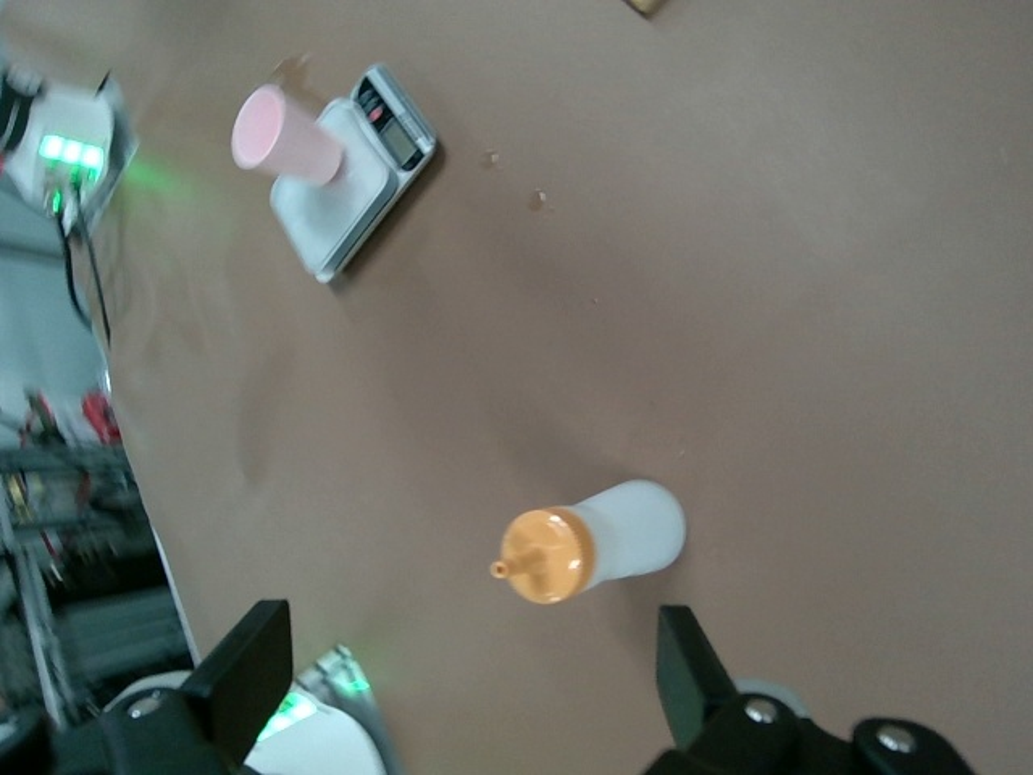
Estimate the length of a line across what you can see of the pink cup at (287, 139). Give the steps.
Actual size ≈ 6.8 cm
Edges: (263, 168), (309, 116)
Size in the image = √((309 − 263)² + (168 − 116)²) = 69 px
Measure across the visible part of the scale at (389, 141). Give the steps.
Actual size ≈ 20.1 cm
Edges: (291, 242), (408, 96)
Size in the image = √((408 − 291)² + (242 − 96)²) = 187 px
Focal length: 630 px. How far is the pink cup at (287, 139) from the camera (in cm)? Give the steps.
Distance = focal length × actual size ÷ size in the image = 630 × 6.8 ÷ 69 = 62.1 cm
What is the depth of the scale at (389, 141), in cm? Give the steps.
Distance = focal length × actual size ÷ size in the image = 630 × 20.1 ÷ 187 = 67.7 cm
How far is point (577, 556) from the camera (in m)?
0.35
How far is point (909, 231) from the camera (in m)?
0.40
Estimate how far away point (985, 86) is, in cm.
38.6
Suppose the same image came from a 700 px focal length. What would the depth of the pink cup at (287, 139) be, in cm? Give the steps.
Distance = focal length × actual size ÷ size in the image = 700 × 6.8 ÷ 69 = 69.0 cm
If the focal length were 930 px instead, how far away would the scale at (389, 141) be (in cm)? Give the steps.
Distance = focal length × actual size ÷ size in the image = 930 × 20.1 ÷ 187 = 100.0 cm
